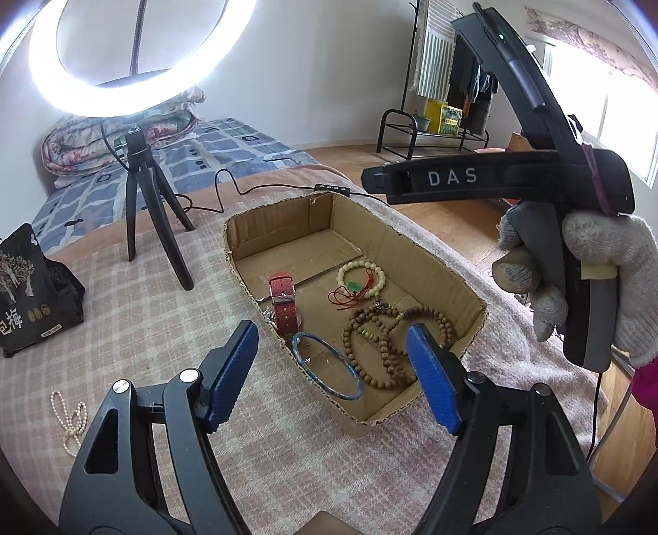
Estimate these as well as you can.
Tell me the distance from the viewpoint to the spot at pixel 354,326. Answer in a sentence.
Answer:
The distance from the camera to the spot at pixel 354,326 is 0.239 m.
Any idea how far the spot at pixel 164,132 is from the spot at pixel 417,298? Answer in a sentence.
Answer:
The spot at pixel 417,298 lies at a distance from the spot at pixel 164,132 of about 1.063 m.
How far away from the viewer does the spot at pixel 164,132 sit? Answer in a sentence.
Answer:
Measured from the camera, the spot at pixel 164,132 is 0.766 m away.
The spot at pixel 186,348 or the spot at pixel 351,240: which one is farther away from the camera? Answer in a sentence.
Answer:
Of the spot at pixel 186,348 and the spot at pixel 351,240, the one sitting further away is the spot at pixel 351,240.
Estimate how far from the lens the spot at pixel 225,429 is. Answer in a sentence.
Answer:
The z-distance from the camera to the spot at pixel 225,429 is 0.161 m.
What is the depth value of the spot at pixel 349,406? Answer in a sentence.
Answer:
From the lens, the spot at pixel 349,406 is about 0.186 m away.
